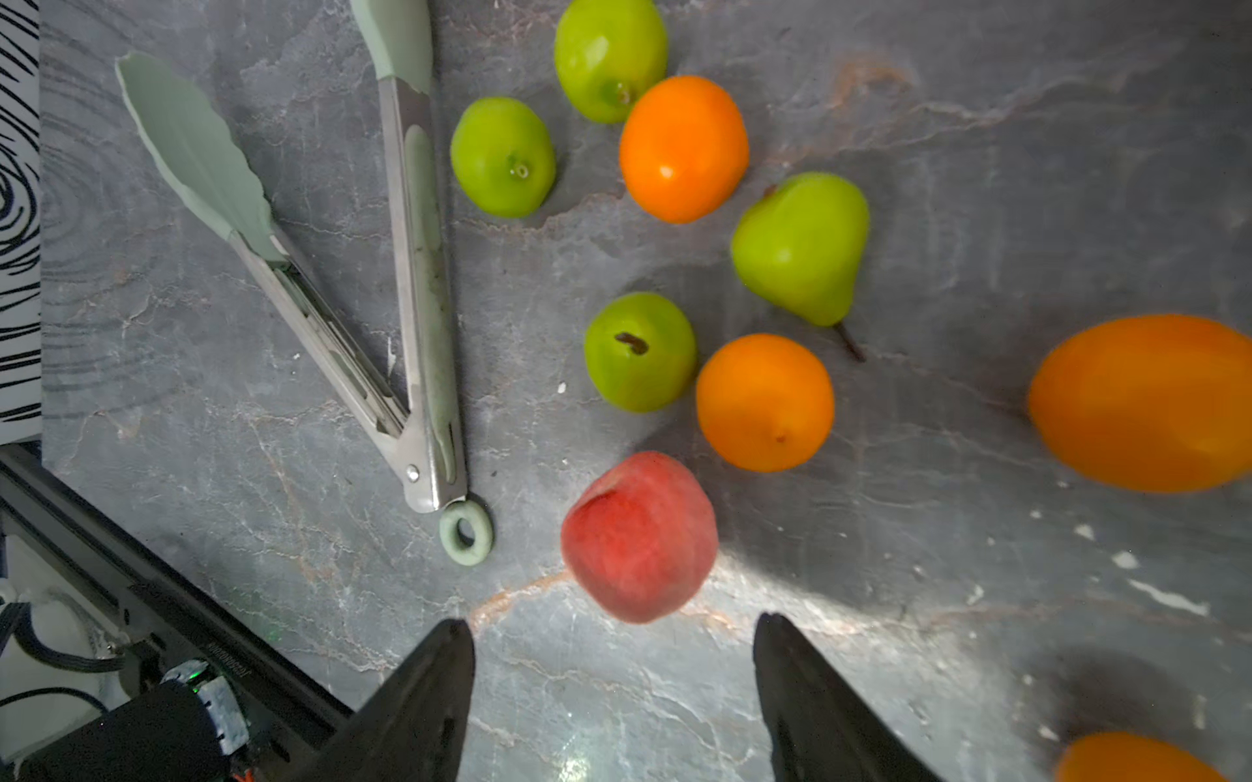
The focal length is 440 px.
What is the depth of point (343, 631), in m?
0.209
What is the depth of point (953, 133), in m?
0.107
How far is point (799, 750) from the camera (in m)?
0.078
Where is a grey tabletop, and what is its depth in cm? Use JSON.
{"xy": [949, 644], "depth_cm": 11.6}
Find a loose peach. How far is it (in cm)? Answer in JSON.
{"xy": [640, 535], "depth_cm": 10.6}
